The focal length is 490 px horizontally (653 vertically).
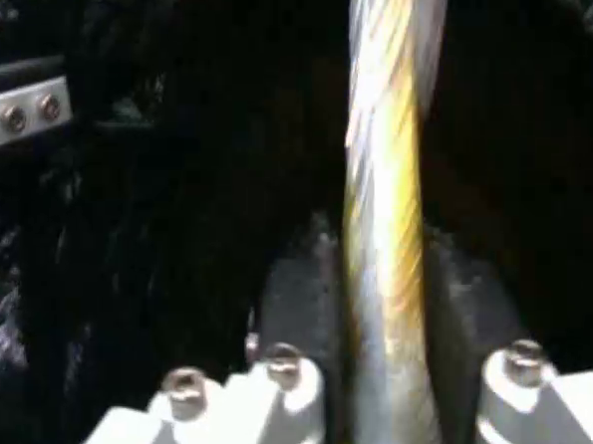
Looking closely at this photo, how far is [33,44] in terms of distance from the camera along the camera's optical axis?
14.5 centimetres

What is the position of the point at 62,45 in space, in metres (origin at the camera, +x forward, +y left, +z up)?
(0.149, 0.068, 0.039)

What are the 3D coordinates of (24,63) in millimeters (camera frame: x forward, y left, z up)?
(143, 76, 33)

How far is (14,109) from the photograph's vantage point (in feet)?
0.449

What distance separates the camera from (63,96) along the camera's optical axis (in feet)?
0.495

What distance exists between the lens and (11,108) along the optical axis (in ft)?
0.447

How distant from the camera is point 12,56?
142 mm

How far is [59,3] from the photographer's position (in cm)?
14.5

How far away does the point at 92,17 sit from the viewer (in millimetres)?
151

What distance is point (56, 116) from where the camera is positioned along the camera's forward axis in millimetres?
149

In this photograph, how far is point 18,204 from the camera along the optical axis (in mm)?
151
